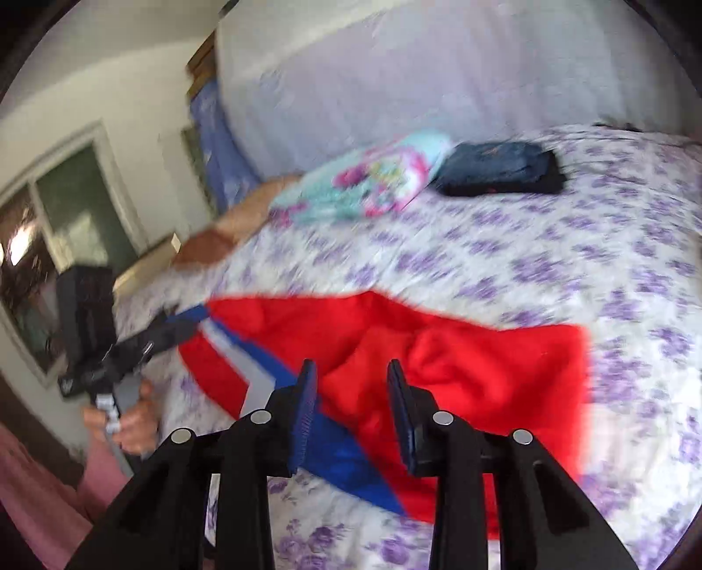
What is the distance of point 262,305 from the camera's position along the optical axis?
13.75 inches

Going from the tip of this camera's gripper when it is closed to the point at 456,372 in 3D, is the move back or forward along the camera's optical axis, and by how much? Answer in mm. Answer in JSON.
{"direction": "forward", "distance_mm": 41}

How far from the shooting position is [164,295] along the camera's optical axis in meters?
0.65

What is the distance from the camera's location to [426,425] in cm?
7.7

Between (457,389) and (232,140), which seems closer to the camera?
(457,389)

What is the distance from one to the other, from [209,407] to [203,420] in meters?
0.02

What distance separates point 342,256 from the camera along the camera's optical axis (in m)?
0.43

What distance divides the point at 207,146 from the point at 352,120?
106.8 cm

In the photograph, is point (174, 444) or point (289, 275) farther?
point (289, 275)

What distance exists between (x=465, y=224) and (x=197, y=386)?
46.2cm

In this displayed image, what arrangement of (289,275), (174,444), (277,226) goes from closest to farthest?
(174,444) → (289,275) → (277,226)

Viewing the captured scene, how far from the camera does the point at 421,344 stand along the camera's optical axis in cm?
19.3

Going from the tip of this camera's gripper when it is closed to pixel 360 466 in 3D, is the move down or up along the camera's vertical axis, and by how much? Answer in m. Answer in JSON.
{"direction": "down", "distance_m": 0.077}

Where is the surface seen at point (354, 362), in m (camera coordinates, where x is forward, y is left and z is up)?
(0.213, -0.002, -0.051)

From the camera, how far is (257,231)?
762mm

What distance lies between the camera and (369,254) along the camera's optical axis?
1.328 feet

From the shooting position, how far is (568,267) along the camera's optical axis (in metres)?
0.24

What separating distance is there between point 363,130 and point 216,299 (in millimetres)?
799

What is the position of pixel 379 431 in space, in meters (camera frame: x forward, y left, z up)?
(0.155, -0.017, -0.082)

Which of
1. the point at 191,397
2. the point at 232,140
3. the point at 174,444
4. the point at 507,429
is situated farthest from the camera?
the point at 232,140

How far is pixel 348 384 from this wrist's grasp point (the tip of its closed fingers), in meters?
0.07

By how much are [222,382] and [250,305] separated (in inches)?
5.11

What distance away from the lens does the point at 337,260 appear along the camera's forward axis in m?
0.42

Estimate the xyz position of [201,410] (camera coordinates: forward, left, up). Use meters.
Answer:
(0.238, 0.160, -0.118)

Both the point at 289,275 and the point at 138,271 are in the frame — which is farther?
the point at 138,271

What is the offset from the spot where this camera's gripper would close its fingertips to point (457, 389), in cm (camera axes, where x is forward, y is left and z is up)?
(3.7, -7.0, -2.4)

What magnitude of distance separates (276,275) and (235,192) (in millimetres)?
1227
